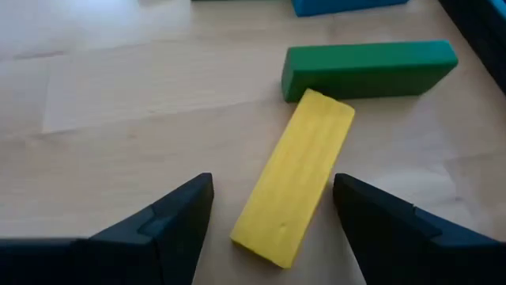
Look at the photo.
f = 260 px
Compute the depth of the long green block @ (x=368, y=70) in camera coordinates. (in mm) 114
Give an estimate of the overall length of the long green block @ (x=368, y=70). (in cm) 8
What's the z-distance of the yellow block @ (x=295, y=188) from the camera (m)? 0.10
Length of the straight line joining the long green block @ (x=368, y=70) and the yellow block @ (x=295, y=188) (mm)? 62
